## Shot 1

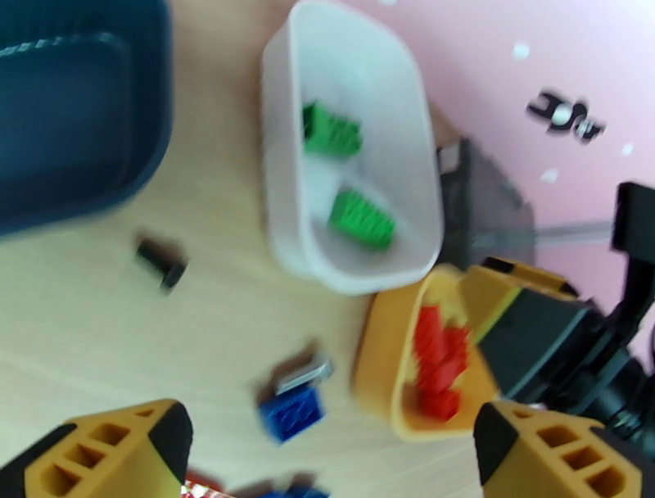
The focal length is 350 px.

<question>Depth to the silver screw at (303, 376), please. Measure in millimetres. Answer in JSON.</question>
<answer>{"answer_mm": 261}</answer>
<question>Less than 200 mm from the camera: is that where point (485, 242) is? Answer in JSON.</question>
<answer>{"answer": false}</answer>
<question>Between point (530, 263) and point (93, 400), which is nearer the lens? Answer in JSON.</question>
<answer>{"answer": "point (93, 400)"}</answer>
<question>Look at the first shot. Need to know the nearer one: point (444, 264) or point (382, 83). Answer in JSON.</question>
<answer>{"answer": "point (382, 83)"}</answer>
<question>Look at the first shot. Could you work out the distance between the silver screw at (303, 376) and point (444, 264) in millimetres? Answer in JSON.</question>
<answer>{"answer_mm": 218}</answer>
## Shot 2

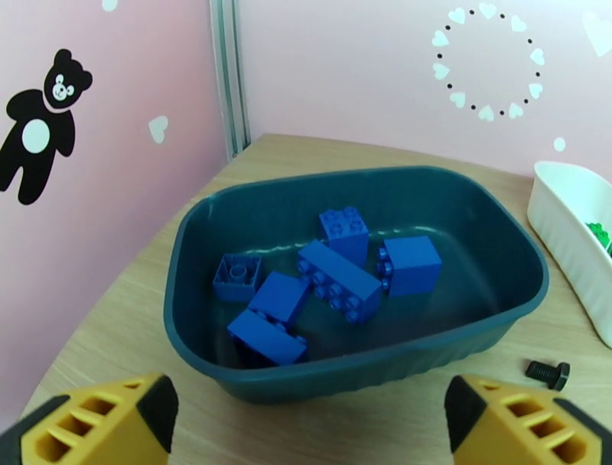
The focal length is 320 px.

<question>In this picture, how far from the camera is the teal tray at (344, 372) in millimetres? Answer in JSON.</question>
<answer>{"answer_mm": 133}</answer>
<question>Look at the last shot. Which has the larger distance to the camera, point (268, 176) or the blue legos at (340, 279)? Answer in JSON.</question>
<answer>{"answer": "point (268, 176)"}</answer>
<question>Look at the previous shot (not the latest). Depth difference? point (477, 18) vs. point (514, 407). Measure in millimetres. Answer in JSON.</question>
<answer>{"answer_mm": 207}</answer>
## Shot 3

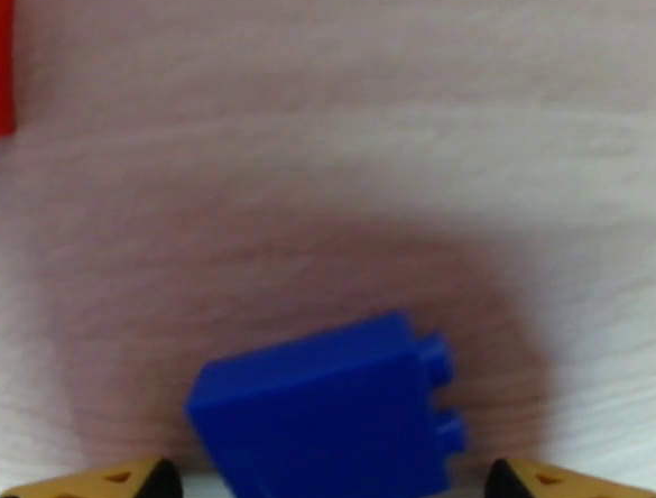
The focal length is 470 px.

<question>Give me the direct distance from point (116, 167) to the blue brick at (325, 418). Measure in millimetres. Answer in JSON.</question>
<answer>{"answer_mm": 54}</answer>
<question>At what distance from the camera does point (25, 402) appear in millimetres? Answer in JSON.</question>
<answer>{"answer_mm": 87}</answer>
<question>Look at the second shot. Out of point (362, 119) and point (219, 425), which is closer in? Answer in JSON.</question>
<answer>{"answer": "point (219, 425)"}</answer>
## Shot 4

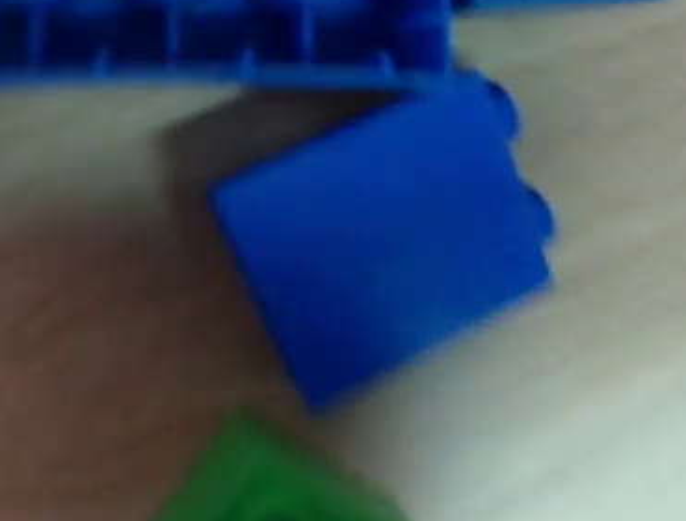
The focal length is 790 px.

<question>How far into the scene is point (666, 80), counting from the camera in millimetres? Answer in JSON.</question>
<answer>{"answer_mm": 123}</answer>
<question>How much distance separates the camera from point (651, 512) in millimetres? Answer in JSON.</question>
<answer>{"answer_mm": 139}</answer>
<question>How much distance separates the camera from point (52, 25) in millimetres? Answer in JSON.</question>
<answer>{"answer_mm": 80}</answer>
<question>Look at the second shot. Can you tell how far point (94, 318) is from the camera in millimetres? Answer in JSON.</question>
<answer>{"answer_mm": 227}</answer>
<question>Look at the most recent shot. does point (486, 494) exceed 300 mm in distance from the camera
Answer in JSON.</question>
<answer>{"answer": false}</answer>
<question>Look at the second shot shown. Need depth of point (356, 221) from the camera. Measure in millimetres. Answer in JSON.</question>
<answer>{"answer_mm": 242}</answer>
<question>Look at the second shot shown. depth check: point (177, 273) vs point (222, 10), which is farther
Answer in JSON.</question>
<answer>{"answer": "point (222, 10)"}</answer>
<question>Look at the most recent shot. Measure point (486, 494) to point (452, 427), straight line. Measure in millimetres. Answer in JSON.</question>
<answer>{"answer_mm": 15}</answer>
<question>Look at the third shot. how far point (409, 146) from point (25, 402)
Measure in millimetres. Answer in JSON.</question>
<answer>{"answer_mm": 99}</answer>
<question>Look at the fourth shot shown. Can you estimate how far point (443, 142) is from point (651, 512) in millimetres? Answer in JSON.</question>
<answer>{"answer_mm": 91}</answer>
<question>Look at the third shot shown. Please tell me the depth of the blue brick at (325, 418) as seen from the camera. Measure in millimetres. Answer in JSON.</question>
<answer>{"answer_mm": 69}</answer>
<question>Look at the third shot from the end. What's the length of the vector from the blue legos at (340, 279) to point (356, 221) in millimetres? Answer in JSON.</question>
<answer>{"answer_mm": 52}</answer>
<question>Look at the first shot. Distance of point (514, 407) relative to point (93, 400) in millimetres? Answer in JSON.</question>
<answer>{"answer_mm": 231}</answer>
